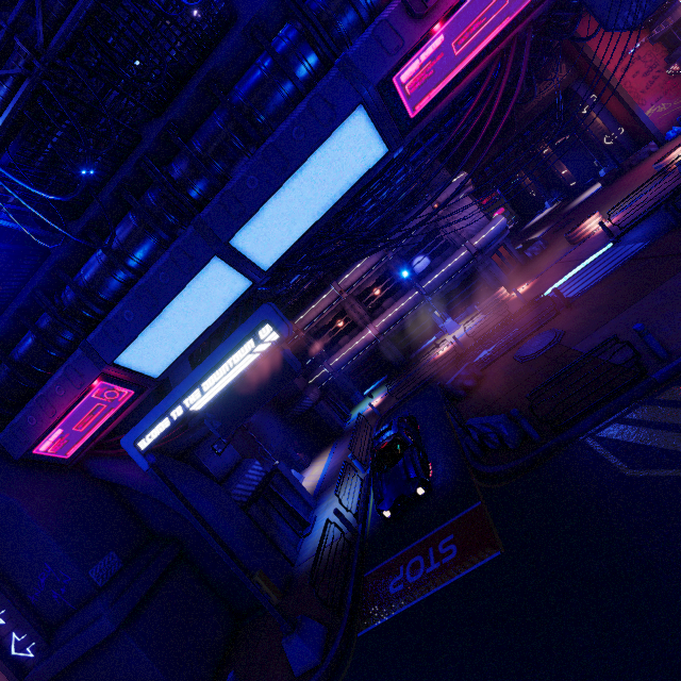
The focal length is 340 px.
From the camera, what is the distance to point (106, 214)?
6.50 meters

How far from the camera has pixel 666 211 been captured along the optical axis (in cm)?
1387

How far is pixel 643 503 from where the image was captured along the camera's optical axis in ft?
20.2

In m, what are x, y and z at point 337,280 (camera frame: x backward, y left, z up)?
(-28.09, 0.22, 4.96)

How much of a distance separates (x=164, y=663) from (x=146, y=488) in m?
5.07

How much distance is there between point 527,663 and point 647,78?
41827 mm

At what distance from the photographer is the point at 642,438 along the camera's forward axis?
7.25 metres

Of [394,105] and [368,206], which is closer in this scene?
[394,105]

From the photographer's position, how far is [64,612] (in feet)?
35.4

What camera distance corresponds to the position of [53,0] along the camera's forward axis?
13016 mm

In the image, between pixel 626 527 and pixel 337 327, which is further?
pixel 337 327

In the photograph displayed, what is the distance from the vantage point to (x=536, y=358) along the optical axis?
43.3ft

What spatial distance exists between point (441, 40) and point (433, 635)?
41.4ft

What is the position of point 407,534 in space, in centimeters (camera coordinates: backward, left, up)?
(-1024, -200, -584)

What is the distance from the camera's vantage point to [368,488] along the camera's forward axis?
570 inches

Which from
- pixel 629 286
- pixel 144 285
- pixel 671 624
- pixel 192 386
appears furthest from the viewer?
pixel 629 286

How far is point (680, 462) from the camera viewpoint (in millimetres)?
6285

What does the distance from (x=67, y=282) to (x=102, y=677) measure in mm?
11896

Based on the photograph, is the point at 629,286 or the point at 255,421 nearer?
the point at 629,286

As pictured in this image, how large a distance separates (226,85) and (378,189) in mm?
4686

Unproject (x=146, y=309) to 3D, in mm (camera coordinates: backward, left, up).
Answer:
(-9312, 5311, 858)

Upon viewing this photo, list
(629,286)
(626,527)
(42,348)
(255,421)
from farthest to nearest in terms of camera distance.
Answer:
1. (255,421)
2. (629,286)
3. (42,348)
4. (626,527)

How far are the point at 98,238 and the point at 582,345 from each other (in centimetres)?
1530
